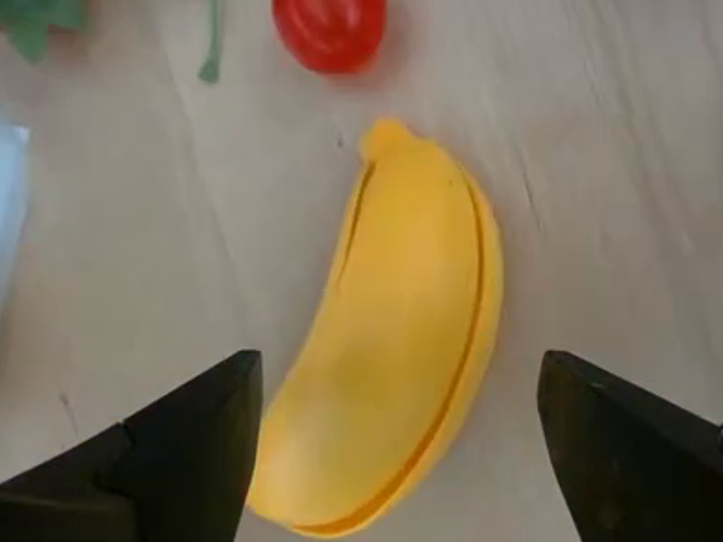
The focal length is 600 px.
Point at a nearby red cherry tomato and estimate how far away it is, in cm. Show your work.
Position in the image: (329, 4)
Edges: (273, 9), (386, 9)
Apparent size = 386 - 273 = 113 px
Actual size ~ 2.4 cm
Distance from the camera = focal length * actual size / apparent size = 600 * 2.4 / 113 = 12.7 cm
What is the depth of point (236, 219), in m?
0.15
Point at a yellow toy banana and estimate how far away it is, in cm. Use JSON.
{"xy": [390, 381], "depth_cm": 10.7}
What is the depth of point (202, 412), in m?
0.08
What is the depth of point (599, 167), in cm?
12.2
